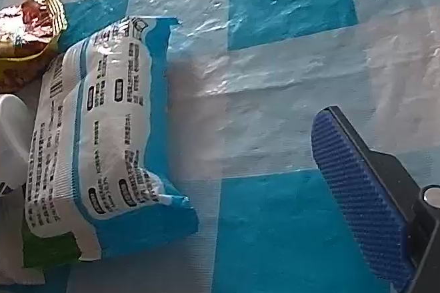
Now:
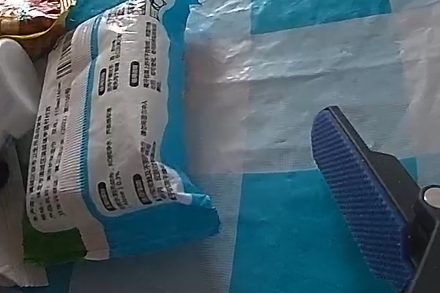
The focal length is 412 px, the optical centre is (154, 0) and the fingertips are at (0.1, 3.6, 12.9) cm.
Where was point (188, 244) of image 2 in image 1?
[172, 242]
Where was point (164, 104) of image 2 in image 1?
[146, 117]
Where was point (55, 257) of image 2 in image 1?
[52, 260]
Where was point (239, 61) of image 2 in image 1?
[216, 76]
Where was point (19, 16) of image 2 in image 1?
[15, 40]
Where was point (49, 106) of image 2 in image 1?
[43, 123]
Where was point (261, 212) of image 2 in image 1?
[239, 213]
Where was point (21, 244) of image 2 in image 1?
[21, 249]
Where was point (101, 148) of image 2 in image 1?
[90, 158]
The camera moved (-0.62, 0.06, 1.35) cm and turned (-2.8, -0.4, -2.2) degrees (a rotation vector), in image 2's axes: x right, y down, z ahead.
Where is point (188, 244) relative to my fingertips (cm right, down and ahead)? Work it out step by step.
In image 1: (172, 242)
Lens distortion: too large to triangulate
Estimated depth ≈ 11.4 cm
Right of the camera ≈ 1.1 cm
Down from the camera ≈ 7.7 cm
From the fingertips = (right, down, depth) − fingertips = (1.1, 7.7, 11.4) − (0.1, 3.6, 12.9) = (1.0, 4.1, -1.5) cm
Would closing now pinch that exact spot? no
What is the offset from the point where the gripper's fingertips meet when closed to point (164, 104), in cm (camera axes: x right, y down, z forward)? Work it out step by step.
In image 1: (146, 117)
Lens distortion: small
Corrected for the turn = (146, 117) rotated by (2.8, 0.4, 2.2) degrees = (145, 95)
Parallax in x = 145 − 164 = -19 px
Pixels from centre = 145 − 154 = -9 px
Depth = (focal length × move right − pixels from centre × move ahead) ÷ parallax = (412 × (-0.62) − (-9) × 1.35) ÷ (-19) = (-255.44 − (-12.15)) ÷ (-19) = -243.29 ÷ (-19) = 12.8 cm
Right of the camera = (x − centre x) × depth ÷ focal length = (164 − 154) × 12.8 ÷ 412 = 0.3 cm
Down from the camera = (y − centre y) × depth ÷ focal length = (104 − 0) × 12.8 ÷ 412 = 3.2 cm
From the fingertips = (right, down, depth) − fingertips = (0.3, 3.2, 12.8) − (0.1, 3.6, 12.9) = (0.2, -0.4, -0.1) cm
Would closing now pinch that exact spot? yes
